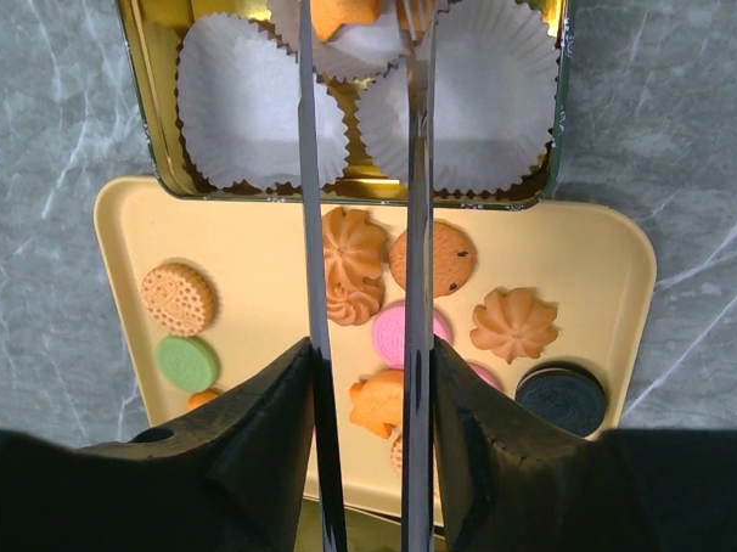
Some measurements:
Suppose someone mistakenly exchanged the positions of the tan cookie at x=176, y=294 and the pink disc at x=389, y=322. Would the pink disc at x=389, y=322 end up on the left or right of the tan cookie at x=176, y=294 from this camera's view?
left

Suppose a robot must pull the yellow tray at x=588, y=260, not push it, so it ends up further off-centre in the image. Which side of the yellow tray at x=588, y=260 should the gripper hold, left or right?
right

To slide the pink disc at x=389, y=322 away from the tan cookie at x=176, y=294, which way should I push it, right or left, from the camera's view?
right

